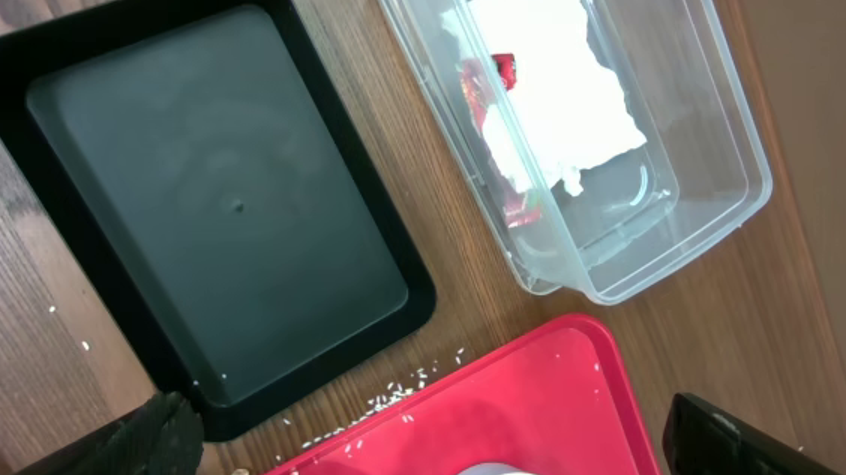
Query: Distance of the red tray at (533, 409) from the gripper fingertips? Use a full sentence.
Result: Measured from the fingertips, the red tray at (533, 409) is 354 millimeters away.
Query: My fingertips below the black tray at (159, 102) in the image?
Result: Yes.
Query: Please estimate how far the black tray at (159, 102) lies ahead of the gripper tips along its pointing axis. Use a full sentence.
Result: The forward offset of the black tray at (159, 102) from the gripper's fingertips along the gripper's pointing direction is 267 millimeters.
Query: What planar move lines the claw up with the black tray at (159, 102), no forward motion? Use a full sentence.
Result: You point straight at the black tray at (159, 102) after moving 185 millimeters to the left and 16 millimeters up.
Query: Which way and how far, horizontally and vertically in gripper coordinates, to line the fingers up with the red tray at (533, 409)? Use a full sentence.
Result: In the tool frame, pointing the fingers straight at the red tray at (533, 409) calls for a shift of 87 millimeters to the right and 240 millimeters down.
